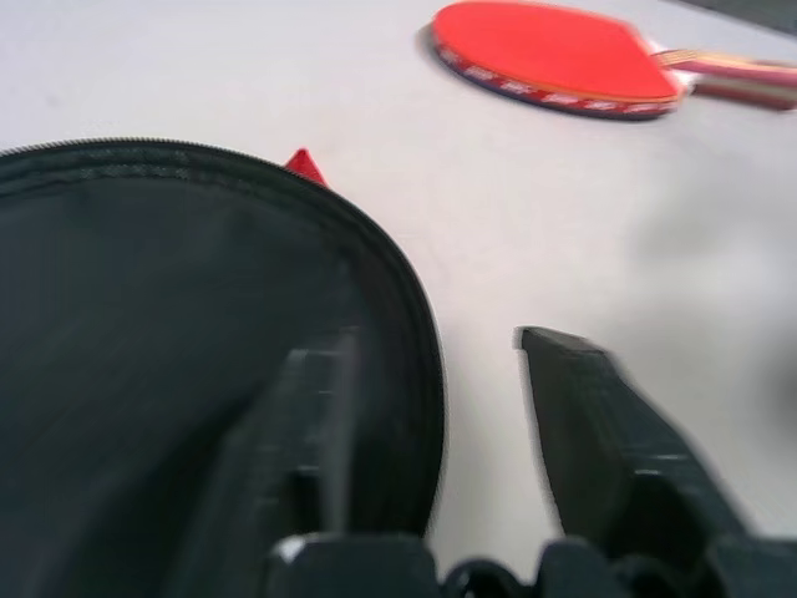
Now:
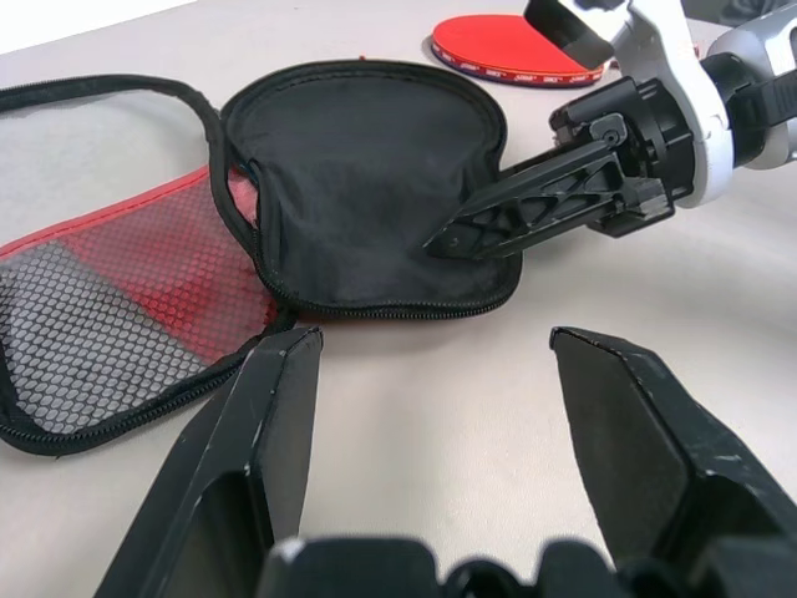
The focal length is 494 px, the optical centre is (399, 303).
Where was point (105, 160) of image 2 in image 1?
out of view
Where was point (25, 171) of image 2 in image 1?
out of view
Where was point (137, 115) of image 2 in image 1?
out of view
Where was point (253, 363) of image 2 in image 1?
on the gripper
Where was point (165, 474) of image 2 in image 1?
on the gripper
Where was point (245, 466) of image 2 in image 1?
on the gripper
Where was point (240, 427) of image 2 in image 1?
on the gripper
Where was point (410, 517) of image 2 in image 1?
out of view
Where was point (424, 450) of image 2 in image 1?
out of view
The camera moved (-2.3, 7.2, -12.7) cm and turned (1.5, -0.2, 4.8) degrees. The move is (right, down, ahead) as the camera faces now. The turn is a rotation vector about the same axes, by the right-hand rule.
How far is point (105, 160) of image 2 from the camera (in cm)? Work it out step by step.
Match in image 1: out of view, so can't triangulate
Depth ≈ 29.9 cm
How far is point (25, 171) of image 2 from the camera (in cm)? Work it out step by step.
Match in image 1: out of view, so can't triangulate
Depth ≈ 28.5 cm
